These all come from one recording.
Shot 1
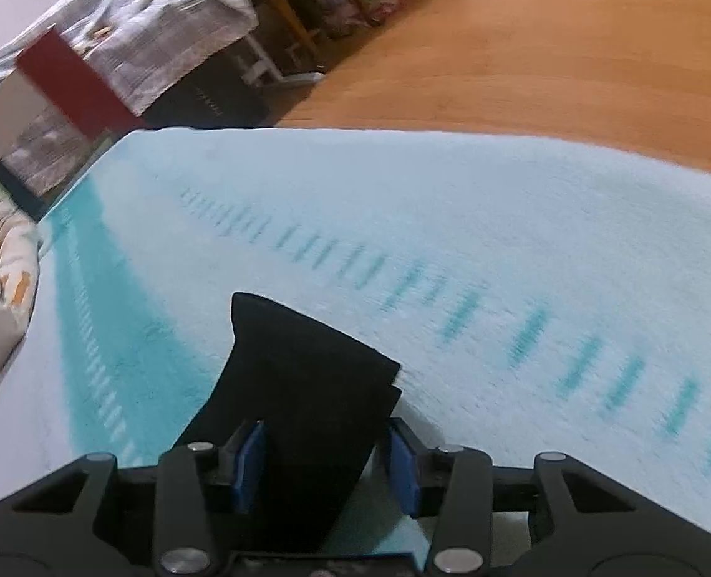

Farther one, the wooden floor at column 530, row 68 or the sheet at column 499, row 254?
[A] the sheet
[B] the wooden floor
B
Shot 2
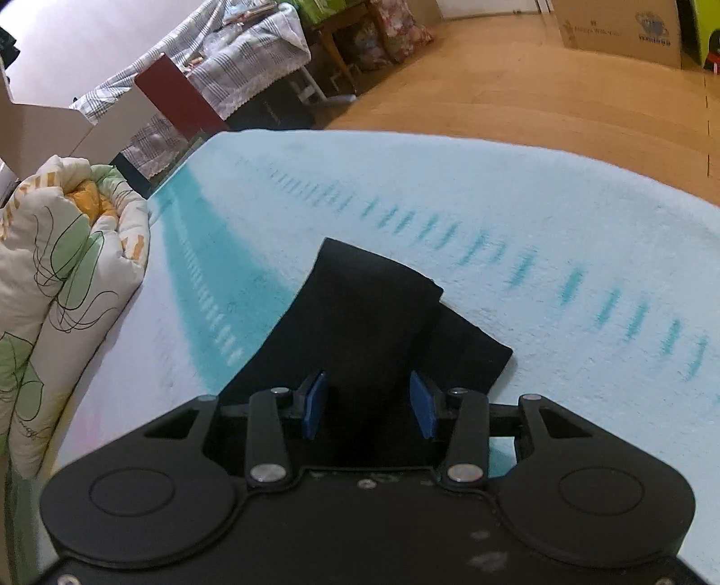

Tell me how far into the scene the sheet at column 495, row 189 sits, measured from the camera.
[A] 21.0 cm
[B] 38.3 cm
A
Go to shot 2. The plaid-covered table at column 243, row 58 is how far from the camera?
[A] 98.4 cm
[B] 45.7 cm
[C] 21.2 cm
A
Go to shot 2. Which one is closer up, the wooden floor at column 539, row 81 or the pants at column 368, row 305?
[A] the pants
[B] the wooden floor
A
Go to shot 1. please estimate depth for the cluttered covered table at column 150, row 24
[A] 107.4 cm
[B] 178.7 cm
A
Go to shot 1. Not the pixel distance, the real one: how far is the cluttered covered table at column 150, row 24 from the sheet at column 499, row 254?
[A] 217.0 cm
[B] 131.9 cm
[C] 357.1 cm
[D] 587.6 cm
B
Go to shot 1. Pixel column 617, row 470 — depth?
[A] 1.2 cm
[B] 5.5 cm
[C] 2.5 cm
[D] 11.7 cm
D
